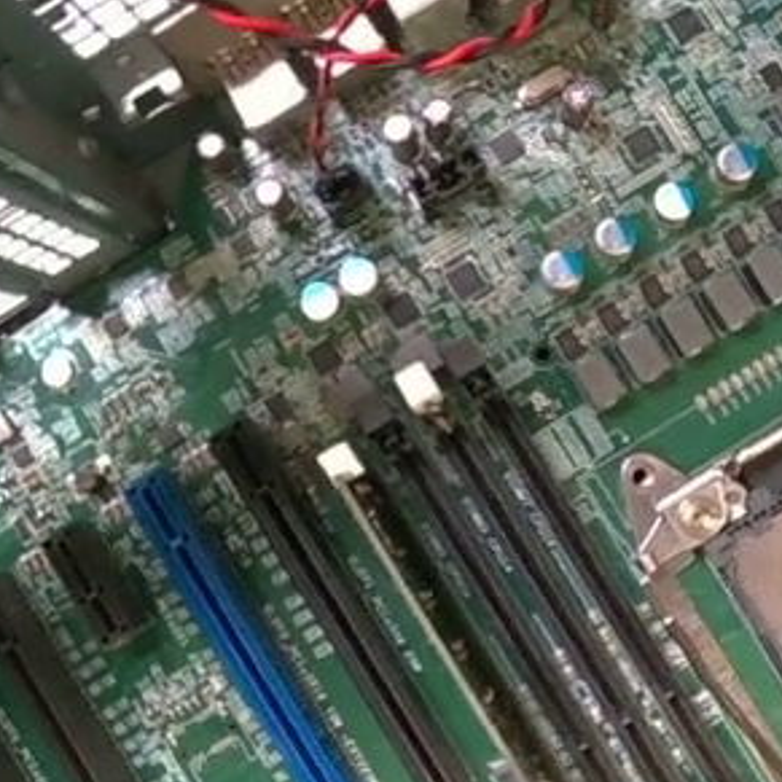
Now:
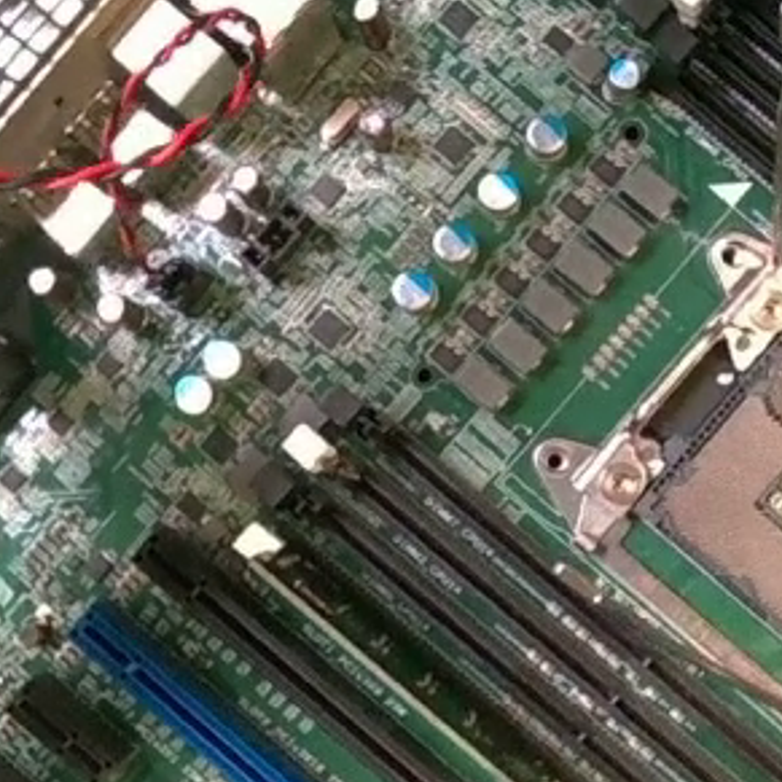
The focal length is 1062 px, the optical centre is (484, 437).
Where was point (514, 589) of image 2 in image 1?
[563, 586]
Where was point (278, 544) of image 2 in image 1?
[359, 469]
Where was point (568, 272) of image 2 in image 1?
[713, 300]
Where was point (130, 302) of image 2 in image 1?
[286, 192]
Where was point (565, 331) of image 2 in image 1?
[692, 355]
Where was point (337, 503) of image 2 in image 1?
[421, 449]
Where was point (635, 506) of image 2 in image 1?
[706, 543]
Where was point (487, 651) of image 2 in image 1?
[520, 636]
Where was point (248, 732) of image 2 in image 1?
[265, 640]
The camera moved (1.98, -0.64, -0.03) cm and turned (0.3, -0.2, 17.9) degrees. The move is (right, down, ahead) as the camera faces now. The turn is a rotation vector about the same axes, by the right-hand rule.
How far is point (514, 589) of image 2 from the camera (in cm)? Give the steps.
Match in image 1: (563, 586)
Lens distortion: small
With the camera's turn undone = (563, 586) rotated by (-0.3, 0.2, -17.9) degrees = (610, 560)
Shift in x = 610 - 514 = 96 px
Pixels from centre = 610 - 484 = 126 px
Depth = (focal length * move right - pixels from centre * move ahead) / shift = (1062 * 1.98 - 126 * (-0.03)) / 96 = (2102.76 - (-3.78)) / 96 = 2106.54 / 96 = 21.9 cm
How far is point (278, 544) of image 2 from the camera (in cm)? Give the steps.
Match in image 1: (359, 469)
Lens distortion: small
With the camera's turn undone = (359, 469) rotated by (-0.3, 0.2, -17.9) degrees = (379, 511)
Shift in x = 379 - 278 = 101 px
Pixels from centre = 379 - 484 = -105 px
Depth = (focal length * move right - pixels from centre * move ahead) / shift = (1062 * 1.98 - (-105) * (-0.03)) / 101 = (2102.76 - 3.15) / 101 = 2099.61 / 101 = 20.8 cm
